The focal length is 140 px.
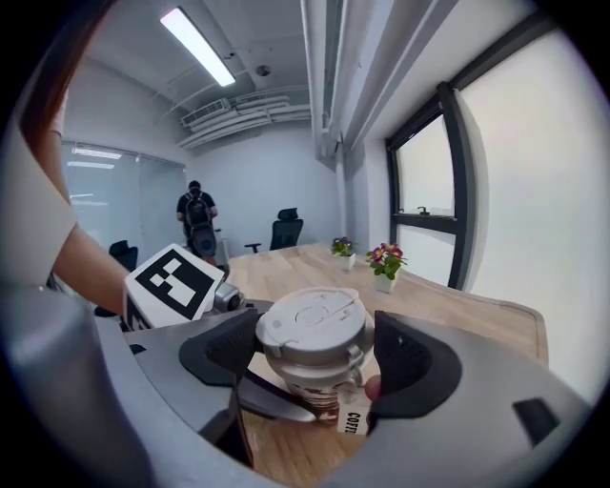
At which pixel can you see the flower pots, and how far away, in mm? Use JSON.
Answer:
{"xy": [383, 263], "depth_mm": 397}

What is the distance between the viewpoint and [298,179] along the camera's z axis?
2.558 meters

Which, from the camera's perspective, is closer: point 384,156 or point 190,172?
point 384,156

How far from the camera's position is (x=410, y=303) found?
1.129 feet

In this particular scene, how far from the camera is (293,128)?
7.706 ft

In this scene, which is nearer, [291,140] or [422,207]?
[422,207]

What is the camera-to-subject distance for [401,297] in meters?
0.377

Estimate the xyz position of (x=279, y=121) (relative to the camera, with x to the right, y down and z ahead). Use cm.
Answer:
(-57.3, -220.2, 212.5)

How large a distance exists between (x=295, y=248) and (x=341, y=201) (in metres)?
1.336

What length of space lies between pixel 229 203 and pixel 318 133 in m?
2.177

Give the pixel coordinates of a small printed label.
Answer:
(351, 421)

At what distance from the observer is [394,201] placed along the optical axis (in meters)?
1.424

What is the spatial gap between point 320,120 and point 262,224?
2047 mm

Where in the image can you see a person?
(196, 217)

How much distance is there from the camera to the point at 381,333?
0.070 meters

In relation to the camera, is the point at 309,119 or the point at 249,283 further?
the point at 309,119

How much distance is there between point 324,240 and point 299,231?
0.908m

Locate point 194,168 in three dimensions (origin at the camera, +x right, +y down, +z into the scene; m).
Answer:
(-2.659, -1.707, 2.542)

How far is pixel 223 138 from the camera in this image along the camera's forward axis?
95.12 inches

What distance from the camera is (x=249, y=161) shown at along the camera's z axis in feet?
8.232
